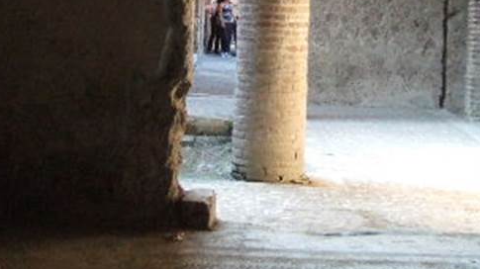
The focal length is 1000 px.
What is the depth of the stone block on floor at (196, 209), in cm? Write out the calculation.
Edge pixels: (198, 187), (198, 230)
Real size ≈ 19.6 cm
Size in the image = 230 − 187 = 43 px
Distance = focal length × real size ÷ size in the image = 1000 × 19.6 ÷ 43 = 455.8 cm
